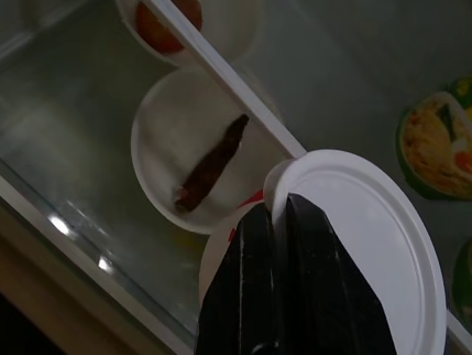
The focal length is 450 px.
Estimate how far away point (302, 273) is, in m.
0.078
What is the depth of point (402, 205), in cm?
13.8
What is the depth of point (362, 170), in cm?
13.3
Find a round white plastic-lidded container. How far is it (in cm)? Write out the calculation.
Position in the image: (372, 215)
Edge pixels: (297, 159), (444, 345)
Apparent size = sqrt((444 - 297)^2 + (345 - 159)^2) = 237 px
Physical size ≈ 6.7 cm
Distance from the camera = focal length * physical size / apparent size = 450 * 6.7 / 237 = 12.7 cm
